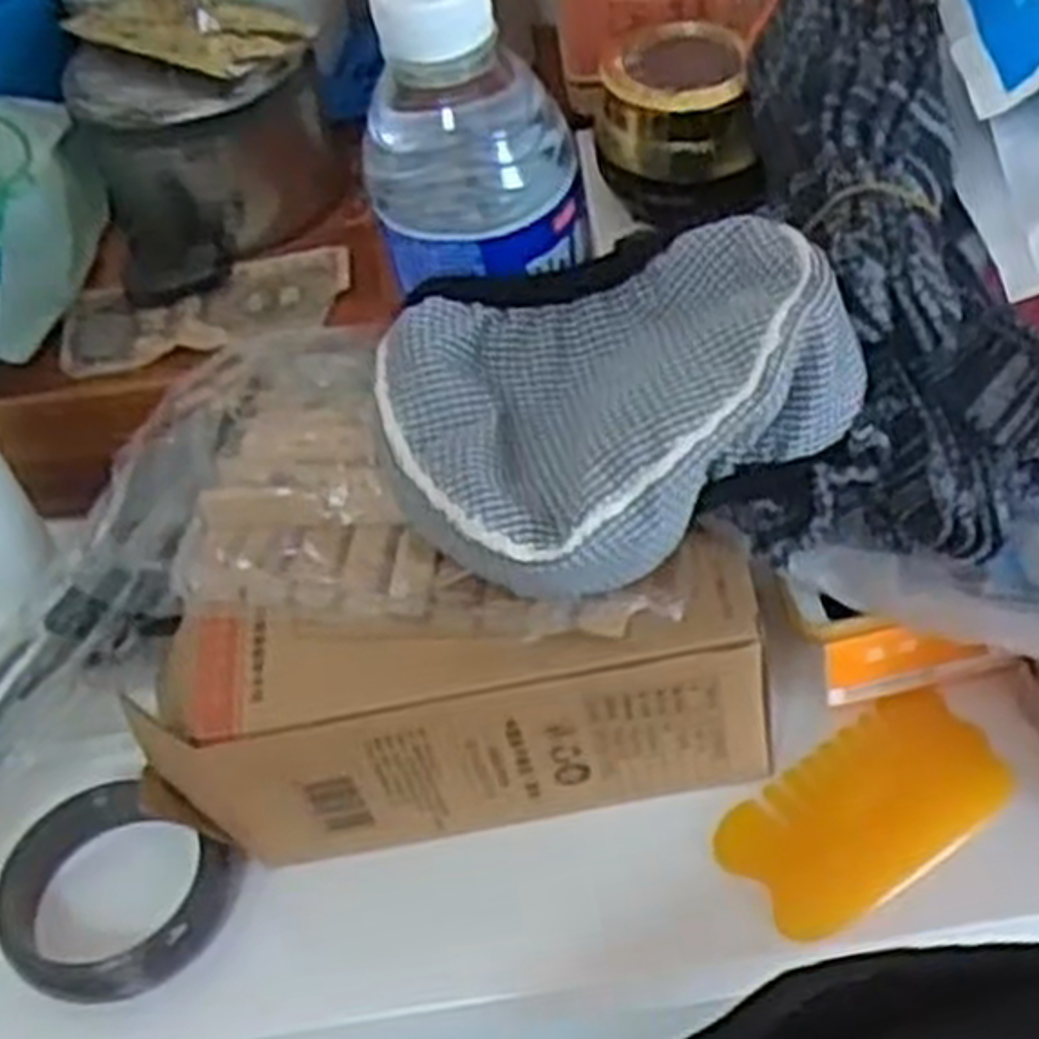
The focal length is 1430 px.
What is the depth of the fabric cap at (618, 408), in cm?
38.6
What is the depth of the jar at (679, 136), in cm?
49.8
